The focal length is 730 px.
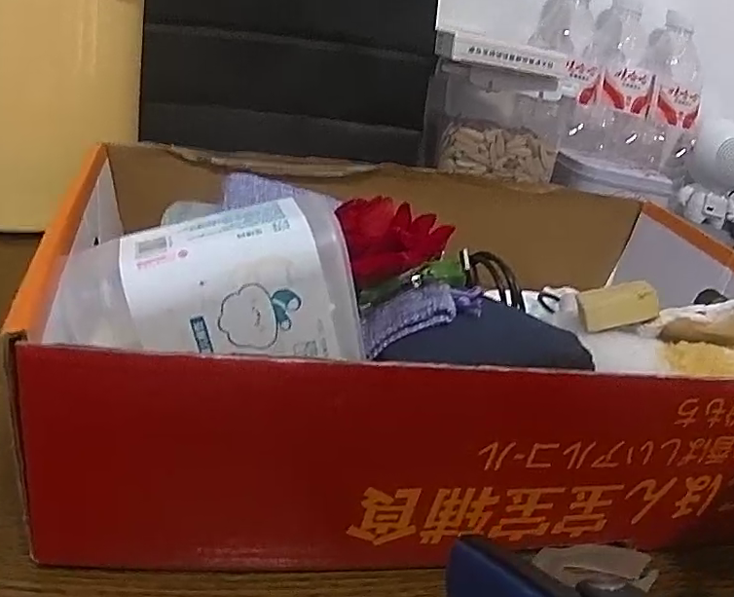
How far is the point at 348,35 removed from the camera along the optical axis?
542 millimetres

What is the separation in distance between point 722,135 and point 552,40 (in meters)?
0.210

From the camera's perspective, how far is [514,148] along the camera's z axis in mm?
583

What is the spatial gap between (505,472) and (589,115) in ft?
1.820

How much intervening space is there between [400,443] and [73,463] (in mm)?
81

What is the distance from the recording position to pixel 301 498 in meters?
0.180

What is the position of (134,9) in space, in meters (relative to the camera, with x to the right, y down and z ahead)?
(-0.134, -0.181, 0.406)

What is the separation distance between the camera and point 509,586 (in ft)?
0.373

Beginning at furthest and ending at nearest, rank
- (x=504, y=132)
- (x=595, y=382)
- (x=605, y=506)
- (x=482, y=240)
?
(x=504, y=132)
(x=482, y=240)
(x=605, y=506)
(x=595, y=382)

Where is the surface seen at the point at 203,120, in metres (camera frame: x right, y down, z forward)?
(-0.123, -0.140, 0.545)

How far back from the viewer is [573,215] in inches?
16.76

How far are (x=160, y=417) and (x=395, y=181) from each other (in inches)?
10.09

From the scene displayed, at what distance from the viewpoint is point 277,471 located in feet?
0.572

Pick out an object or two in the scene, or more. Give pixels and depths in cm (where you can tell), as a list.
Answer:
- yellow thermos jug (36, 13): 36.1 cm
- open red cardboard box (416, 461): 18.3 cm
- clear plastic tub (231, 294)

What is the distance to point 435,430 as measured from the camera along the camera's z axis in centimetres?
18.0

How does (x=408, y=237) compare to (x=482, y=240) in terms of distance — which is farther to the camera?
(x=482, y=240)

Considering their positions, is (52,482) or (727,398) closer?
(52,482)

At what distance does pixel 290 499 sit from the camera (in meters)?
0.179
